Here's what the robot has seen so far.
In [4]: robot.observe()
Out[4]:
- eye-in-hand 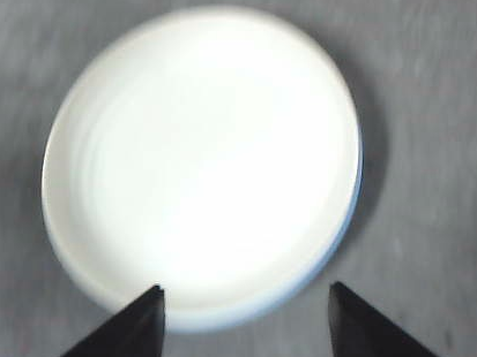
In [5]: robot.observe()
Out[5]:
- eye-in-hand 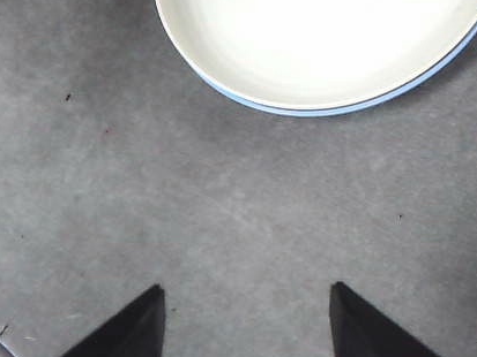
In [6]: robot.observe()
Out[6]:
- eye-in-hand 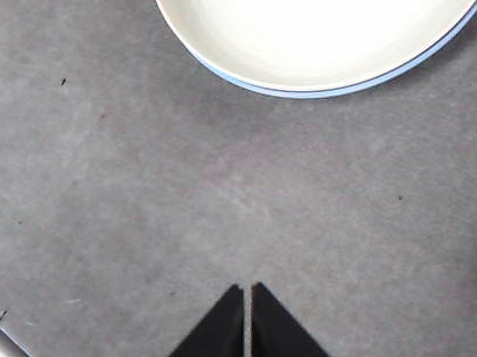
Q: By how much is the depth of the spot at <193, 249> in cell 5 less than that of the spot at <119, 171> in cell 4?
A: 5.3 cm
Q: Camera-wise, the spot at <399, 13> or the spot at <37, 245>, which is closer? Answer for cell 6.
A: the spot at <399, 13>
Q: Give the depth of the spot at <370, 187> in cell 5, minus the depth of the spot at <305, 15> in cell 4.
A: -7.9 cm
